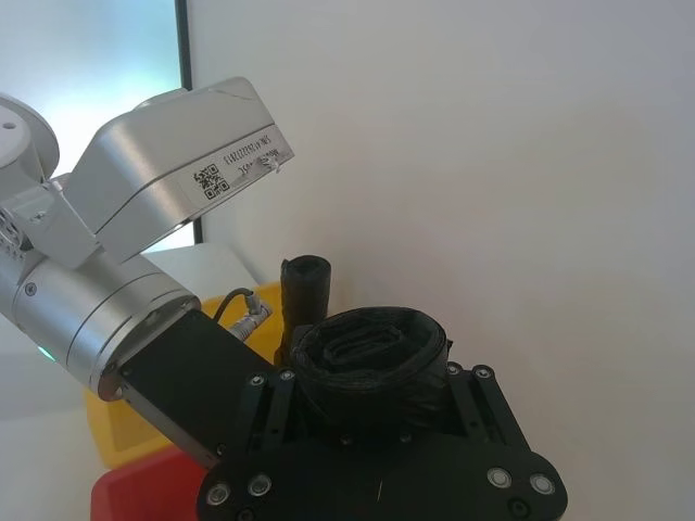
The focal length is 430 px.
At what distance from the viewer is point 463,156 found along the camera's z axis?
295 mm

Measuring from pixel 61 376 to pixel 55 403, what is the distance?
4.1 centimetres

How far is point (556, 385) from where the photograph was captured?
0.263m

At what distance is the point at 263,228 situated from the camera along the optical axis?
0.642 meters

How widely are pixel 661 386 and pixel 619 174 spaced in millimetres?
109

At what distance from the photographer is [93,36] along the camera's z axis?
0.763 meters

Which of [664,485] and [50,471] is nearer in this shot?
[664,485]

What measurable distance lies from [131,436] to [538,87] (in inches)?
17.35

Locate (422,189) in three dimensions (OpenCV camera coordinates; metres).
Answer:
(0.058, -0.055, 0.335)

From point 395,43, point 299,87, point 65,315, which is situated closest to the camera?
point 65,315

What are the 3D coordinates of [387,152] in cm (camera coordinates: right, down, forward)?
(3.2, -9.2, 36.6)

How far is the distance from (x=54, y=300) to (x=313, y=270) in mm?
239

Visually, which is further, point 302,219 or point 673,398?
point 302,219

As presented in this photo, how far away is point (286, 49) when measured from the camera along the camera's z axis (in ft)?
1.584

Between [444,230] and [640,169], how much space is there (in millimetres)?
139

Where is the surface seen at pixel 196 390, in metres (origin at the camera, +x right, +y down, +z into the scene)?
(-0.065, 0.055, 0.179)

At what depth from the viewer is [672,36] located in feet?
0.611

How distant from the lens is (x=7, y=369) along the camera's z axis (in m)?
0.475

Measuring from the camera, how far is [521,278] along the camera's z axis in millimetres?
271

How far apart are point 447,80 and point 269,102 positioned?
31.0cm

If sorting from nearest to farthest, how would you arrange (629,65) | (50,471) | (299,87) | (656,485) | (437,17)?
(629,65) < (656,485) < (437,17) < (50,471) < (299,87)

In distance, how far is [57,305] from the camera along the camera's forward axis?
0.177 metres

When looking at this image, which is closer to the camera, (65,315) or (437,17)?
(65,315)
